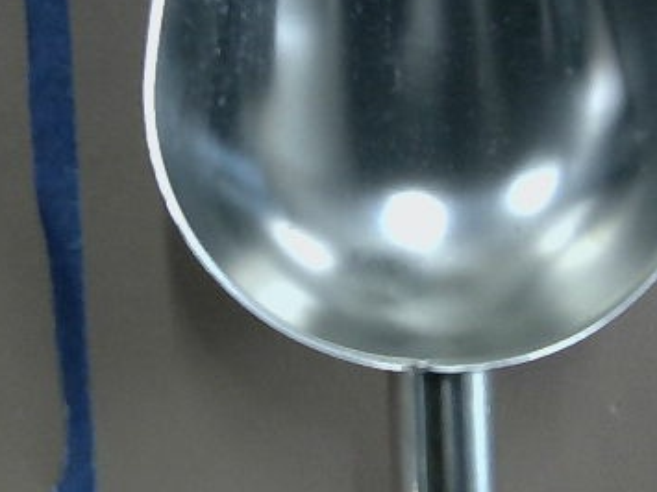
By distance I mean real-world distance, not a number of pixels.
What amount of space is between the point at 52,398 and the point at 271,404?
0.161ft

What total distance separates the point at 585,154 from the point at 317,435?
0.086 meters

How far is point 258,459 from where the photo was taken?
0.648 ft

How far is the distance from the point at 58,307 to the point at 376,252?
75 millimetres

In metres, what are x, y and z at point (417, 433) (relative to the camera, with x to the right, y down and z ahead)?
(0.019, 0.041, 0.189)

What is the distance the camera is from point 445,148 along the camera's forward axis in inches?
6.77

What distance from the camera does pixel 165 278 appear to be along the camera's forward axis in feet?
0.627

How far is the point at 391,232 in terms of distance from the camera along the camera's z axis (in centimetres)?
16.8

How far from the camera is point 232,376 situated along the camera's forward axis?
195 millimetres

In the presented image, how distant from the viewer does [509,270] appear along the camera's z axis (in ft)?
0.544

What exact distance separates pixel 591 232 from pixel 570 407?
1.95 inches

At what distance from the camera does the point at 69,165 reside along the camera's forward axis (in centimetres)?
18.7

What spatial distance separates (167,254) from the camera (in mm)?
191

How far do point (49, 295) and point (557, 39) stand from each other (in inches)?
4.83

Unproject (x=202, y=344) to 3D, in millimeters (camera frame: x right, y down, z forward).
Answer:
(-28, 22, 193)

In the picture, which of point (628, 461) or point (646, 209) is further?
point (628, 461)

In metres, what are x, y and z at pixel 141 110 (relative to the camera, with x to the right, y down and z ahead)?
(-0.041, -0.030, 0.186)

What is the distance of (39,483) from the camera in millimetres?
198

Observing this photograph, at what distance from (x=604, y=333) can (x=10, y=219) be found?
13.5 cm

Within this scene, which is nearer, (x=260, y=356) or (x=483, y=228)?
(x=483, y=228)

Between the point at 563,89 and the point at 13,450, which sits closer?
the point at 563,89
